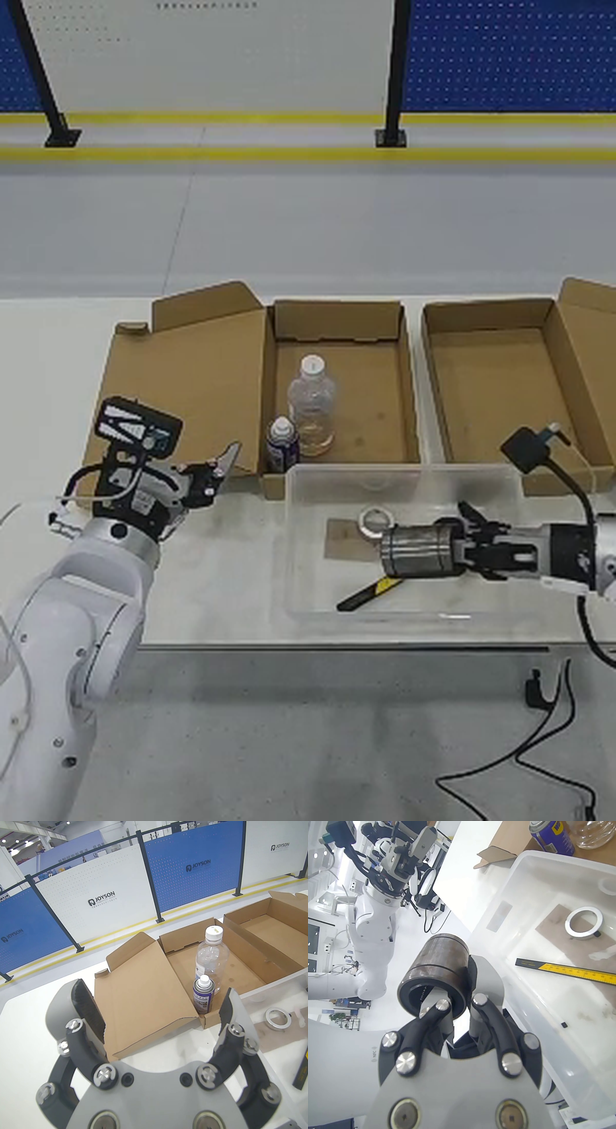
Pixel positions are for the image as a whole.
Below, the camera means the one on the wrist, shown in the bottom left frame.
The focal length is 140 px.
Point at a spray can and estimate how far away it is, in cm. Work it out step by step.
Pixel: (203, 994)
Opposite edges: (193, 993), (213, 996)
Size in the image = sqrt((213 - 193)^2 + (996 - 993)^2) = 20 px
Physical size: about 4.2 cm
Depth = focal length * physical size / size in the image = 140 * 4.2 / 20 = 29.4 cm
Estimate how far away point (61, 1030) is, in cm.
8.3
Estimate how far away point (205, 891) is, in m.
2.28
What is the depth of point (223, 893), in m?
2.48
